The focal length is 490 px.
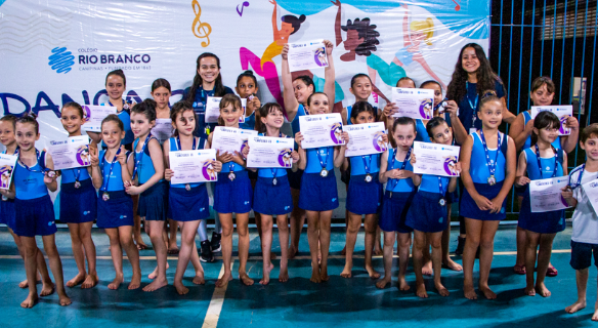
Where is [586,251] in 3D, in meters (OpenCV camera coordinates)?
(2.22, 0.68, 3.66)

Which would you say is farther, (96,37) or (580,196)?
(96,37)

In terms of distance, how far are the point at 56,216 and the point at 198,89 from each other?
10.2 ft

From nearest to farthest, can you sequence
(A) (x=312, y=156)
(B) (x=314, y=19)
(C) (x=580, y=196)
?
1. (C) (x=580, y=196)
2. (A) (x=312, y=156)
3. (B) (x=314, y=19)

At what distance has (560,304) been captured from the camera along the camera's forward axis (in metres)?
3.96

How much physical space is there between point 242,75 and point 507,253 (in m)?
3.47

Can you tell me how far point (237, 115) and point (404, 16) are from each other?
283 cm

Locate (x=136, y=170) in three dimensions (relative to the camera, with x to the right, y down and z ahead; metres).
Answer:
(-1.40, 0.06, 4.30)

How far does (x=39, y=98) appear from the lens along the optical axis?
621 cm

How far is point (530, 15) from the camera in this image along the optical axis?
1359 centimetres

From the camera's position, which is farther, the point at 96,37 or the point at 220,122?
the point at 96,37

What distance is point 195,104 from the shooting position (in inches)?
202

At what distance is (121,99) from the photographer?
17.0 feet

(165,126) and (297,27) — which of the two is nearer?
(165,126)

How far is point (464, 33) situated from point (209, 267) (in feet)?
13.4

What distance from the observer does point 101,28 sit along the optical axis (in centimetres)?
610

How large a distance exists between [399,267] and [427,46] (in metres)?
2.99

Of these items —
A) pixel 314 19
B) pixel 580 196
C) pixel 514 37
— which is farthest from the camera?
pixel 514 37

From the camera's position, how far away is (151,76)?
615cm

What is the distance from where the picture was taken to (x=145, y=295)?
4.35 m

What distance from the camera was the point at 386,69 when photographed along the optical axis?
6.03 m

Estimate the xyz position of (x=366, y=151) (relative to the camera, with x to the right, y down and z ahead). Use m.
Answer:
(0.57, -0.11, 4.15)

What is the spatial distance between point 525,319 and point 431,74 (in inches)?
130
